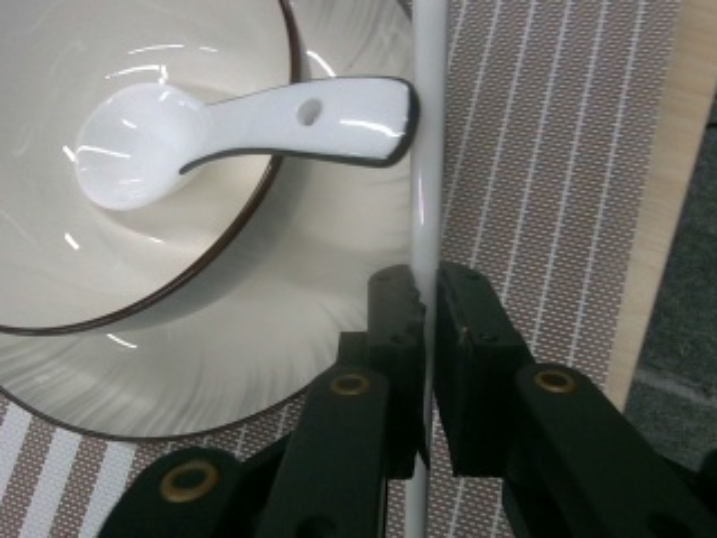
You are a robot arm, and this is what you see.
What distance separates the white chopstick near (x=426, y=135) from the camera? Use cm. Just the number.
8.3

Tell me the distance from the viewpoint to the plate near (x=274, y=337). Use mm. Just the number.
166

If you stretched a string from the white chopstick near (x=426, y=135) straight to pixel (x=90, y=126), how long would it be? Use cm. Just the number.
13.5

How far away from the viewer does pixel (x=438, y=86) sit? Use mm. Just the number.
81

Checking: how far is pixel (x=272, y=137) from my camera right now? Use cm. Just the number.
10.2

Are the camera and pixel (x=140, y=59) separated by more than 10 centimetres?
Yes.

